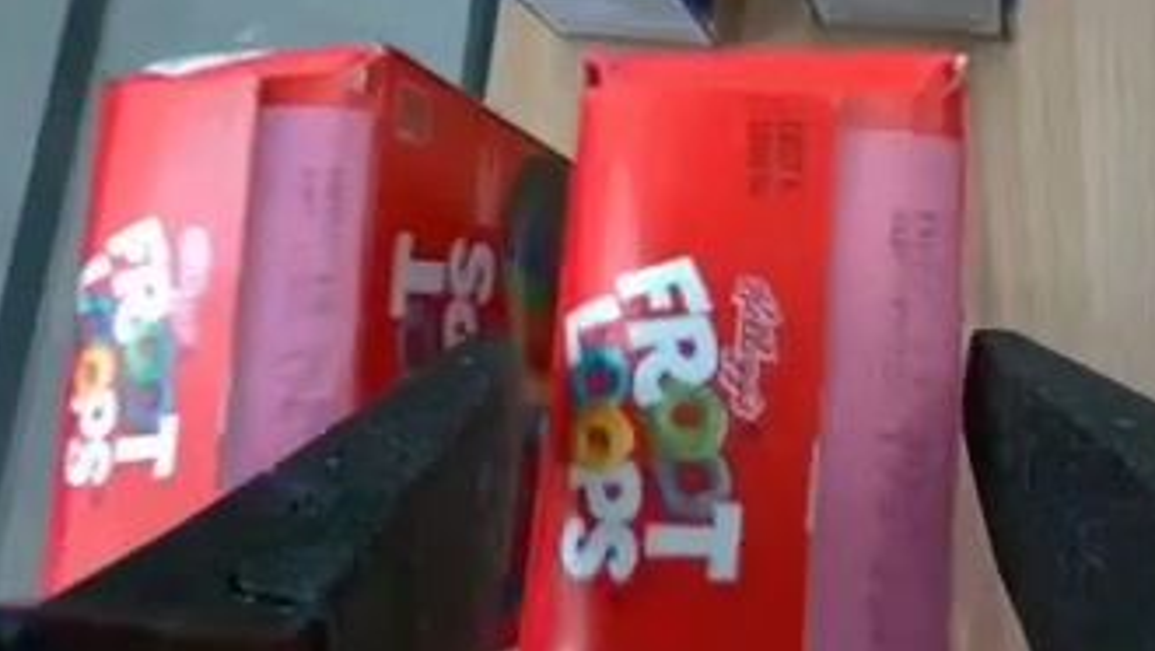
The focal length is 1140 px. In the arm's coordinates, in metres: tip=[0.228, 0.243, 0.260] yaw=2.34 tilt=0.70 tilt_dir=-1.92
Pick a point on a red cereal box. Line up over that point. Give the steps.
Red cereal box: pixel (740, 586)
Going straight down, the gripper lands at: (764, 382)
Error right in the picture ≈ -0.004 m
Error up in the picture ≈ -0.020 m
Picture right, in the arm's axes = (cos(yaw), sin(yaw)) = (cos(2.34), sin(2.34)) = (-0.696, 0.718)
Picture up, in the arm's axes = (-sin(yaw), cos(yaw)) = (-0.718, -0.696)
Move = error right × picture right + error up × picture up = -0.004 × (-0.696, 0.718) + (-0.020) × (-0.718, -0.696) = (0.017, 0.011) m
Goal = tip + move = (0.228, 0.243) + (0.017, 0.011) = (0.245, 0.254) m
Length of the move = √(0.017² + 0.011²) = 0.02025 m
Already lined up (within 0.02 m)? 0.02025 ≥ 0.02, so no
